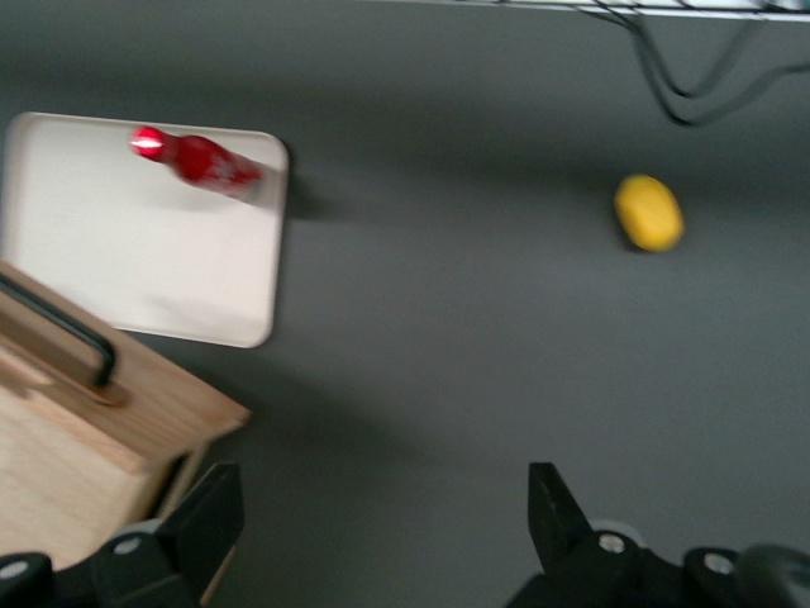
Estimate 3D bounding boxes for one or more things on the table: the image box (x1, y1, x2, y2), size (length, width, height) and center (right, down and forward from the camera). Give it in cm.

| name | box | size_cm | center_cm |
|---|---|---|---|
| yellow lemon | [615, 175, 685, 252] | [8.6, 5.7, 4.2] | [26.5, -9.9, 53.4] |

